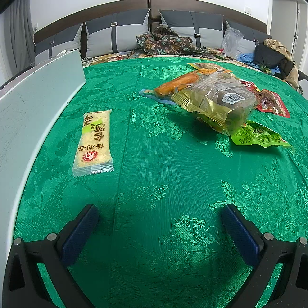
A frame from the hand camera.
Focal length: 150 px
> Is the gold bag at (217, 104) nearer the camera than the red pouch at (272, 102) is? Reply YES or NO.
YES
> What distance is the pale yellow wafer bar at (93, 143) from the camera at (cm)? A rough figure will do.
15 centimetres
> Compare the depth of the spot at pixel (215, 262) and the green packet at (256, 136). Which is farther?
the green packet at (256, 136)
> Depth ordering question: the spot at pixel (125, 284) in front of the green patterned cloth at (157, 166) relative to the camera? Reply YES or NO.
YES
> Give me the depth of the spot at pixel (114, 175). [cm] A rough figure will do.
14 centimetres
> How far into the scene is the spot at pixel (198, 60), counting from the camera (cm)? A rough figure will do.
44 centimetres
